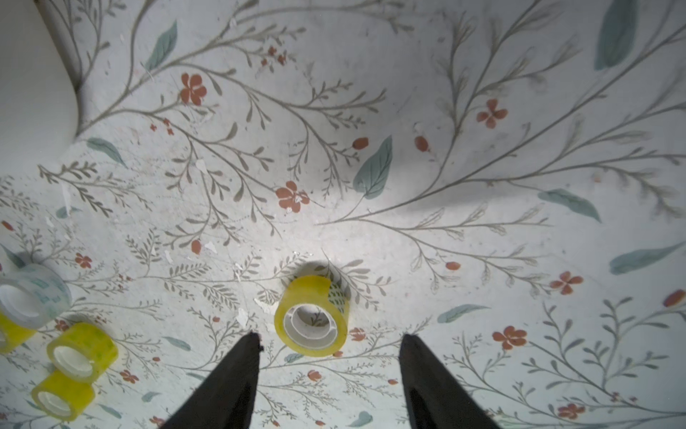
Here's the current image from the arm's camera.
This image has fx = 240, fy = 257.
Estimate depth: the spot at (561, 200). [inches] I'd say 5.0 inches.
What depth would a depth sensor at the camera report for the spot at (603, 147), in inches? It's roughly 4.5 inches from the lens.
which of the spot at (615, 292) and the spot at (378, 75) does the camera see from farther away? The spot at (615, 292) is more distant.
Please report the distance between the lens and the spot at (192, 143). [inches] Close to 5.6 inches.
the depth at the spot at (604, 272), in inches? Somewhere near 5.3 inches.
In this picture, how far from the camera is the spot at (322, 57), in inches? I'd estimate 4.6 inches.
